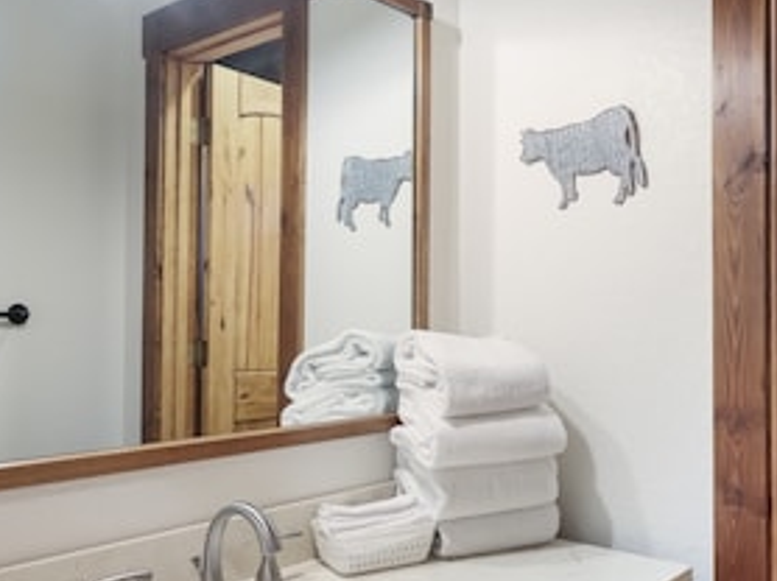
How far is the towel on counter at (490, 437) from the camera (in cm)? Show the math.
Endpoints: (394, 443), (567, 431)
Physical size ≈ 29.0 cm
Apparent size = √((567 - 394)² + (443 - 431)²) = 173 px
Focal length ≈ 750 px
Distance = focal length · physical size / apparent size = 750 · 29.0 / 173 = 125.7 cm
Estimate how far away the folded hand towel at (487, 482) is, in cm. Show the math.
Endpoints: (397, 482), (559, 488)
Physical size ≈ 27.4 cm
Apparent size = √((559 - 397)² + (488 - 482)²) = 162 px
Distance = focal length · physical size / apparent size = 750 · 27.4 / 162 = 126.9 cm
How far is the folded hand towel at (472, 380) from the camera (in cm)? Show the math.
Endpoints: (394, 370), (551, 384)
Physical size ≈ 26.7 cm
Apparent size = √((551 - 394)² + (384 - 370)²) = 158 px
Distance = focal length · physical size / apparent size = 750 · 26.7 / 158 = 126.7 cm
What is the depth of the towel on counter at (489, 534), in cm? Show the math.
Endpoints: (435, 543), (560, 522)
Physical size ≈ 21.7 cm
Apparent size = √((560 - 435)² + (543 - 522)²) = 127 px
Distance = focal length · physical size / apparent size = 750 · 21.7 / 127 = 128.1 cm
